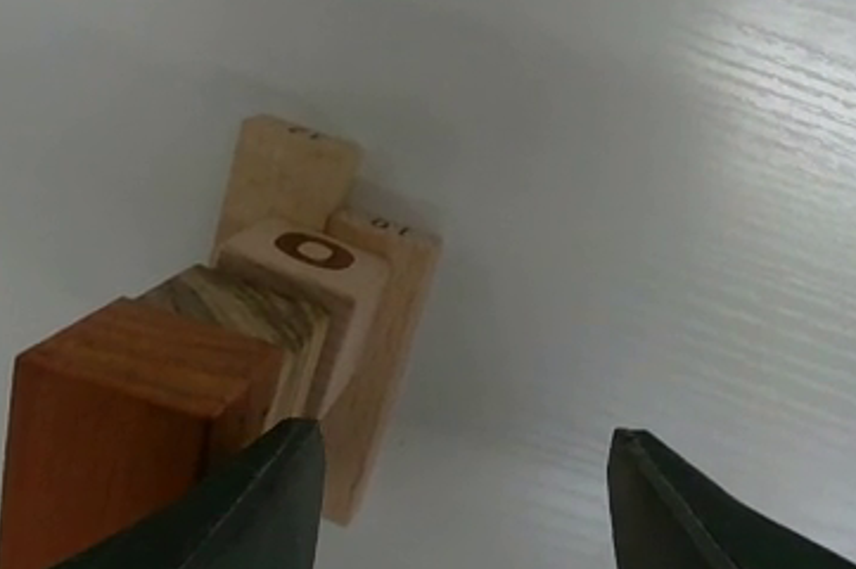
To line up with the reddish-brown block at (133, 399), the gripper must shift left.
